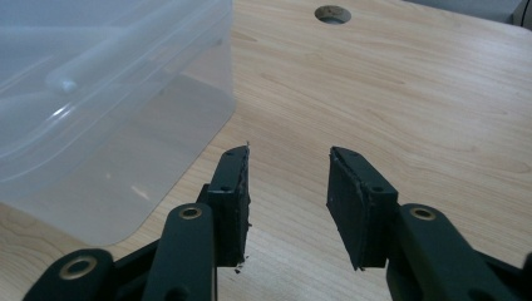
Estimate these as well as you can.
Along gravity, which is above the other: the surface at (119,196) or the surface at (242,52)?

the surface at (119,196)

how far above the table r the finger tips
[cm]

9.8 cm

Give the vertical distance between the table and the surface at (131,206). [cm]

2.1 cm

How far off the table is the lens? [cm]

19.3 cm

